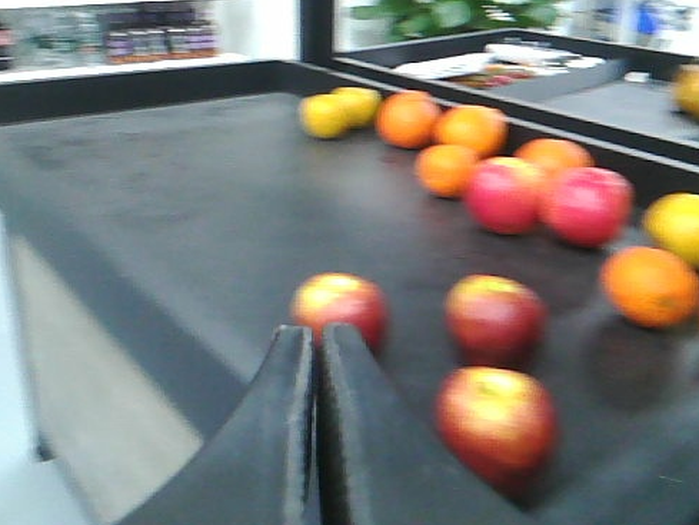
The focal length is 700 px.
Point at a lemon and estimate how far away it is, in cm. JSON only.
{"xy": [323, 110], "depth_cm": 120.2}
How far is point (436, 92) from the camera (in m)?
1.349
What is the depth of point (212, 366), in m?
0.496
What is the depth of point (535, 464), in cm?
43.2
